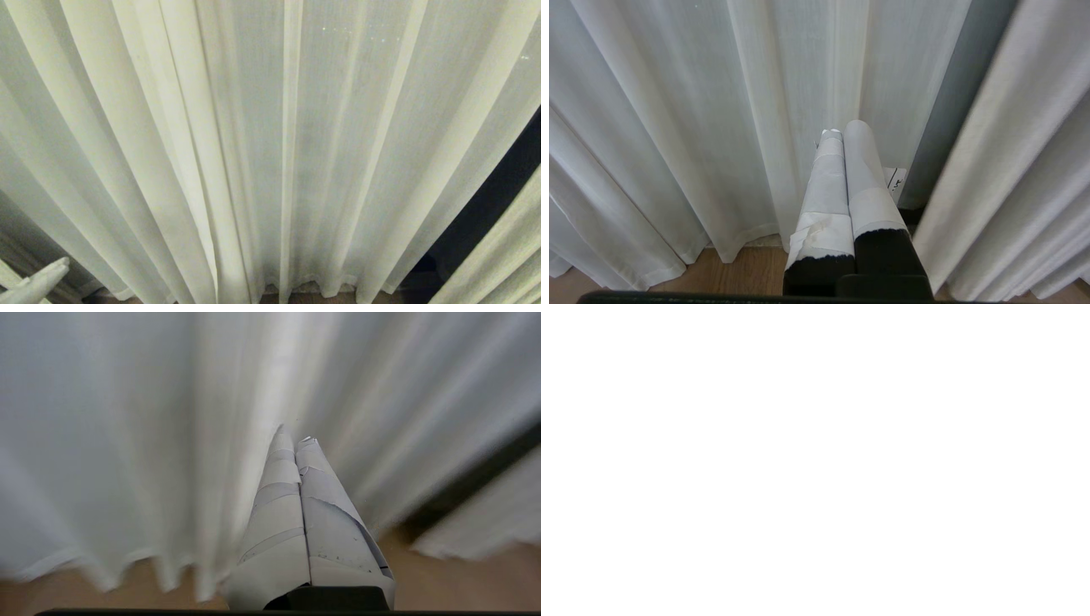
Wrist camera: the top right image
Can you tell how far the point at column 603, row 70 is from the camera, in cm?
47.8 centimetres

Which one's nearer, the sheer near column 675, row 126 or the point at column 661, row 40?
the point at column 661, row 40

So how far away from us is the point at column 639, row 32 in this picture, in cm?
43.8 centimetres

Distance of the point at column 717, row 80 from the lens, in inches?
20.4 inches

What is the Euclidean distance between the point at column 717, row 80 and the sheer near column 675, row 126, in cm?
15.2 centimetres

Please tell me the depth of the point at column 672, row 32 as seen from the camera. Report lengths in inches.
17.6 inches

